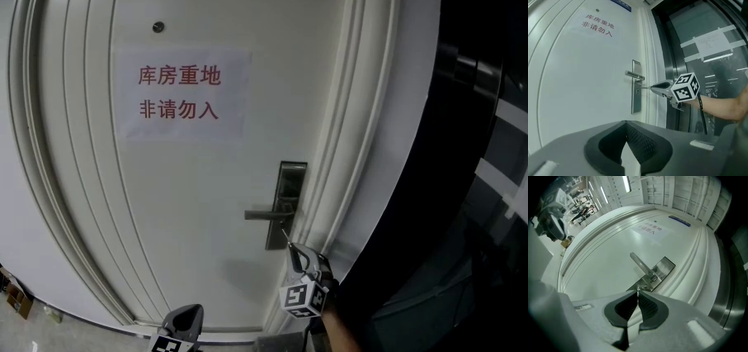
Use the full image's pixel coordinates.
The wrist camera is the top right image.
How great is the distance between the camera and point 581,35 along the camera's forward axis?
23.0 cm

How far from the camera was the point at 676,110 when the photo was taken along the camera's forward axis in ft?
1.864

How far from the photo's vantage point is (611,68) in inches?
13.14

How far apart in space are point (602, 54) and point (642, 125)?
0.351 meters

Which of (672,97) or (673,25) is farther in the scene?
(673,25)

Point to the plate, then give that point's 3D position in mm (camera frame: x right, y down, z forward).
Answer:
(635, 89), at (-11, 10, 428)

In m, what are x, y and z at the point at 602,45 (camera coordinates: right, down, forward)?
(-0.174, -0.219, 0.307)

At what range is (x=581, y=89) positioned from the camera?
0.234 meters

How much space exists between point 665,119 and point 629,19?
2.920 feet

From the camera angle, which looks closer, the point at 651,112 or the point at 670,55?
the point at 651,112

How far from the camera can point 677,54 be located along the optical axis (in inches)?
26.41

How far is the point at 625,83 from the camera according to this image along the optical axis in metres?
0.388

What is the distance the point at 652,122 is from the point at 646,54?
1.580ft

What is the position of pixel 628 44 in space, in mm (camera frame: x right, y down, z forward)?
(-54, -288, 430)

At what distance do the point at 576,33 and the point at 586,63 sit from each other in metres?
0.171

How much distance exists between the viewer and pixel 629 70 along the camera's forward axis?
412mm

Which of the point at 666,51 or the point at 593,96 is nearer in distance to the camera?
the point at 593,96

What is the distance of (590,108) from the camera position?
0.252 meters
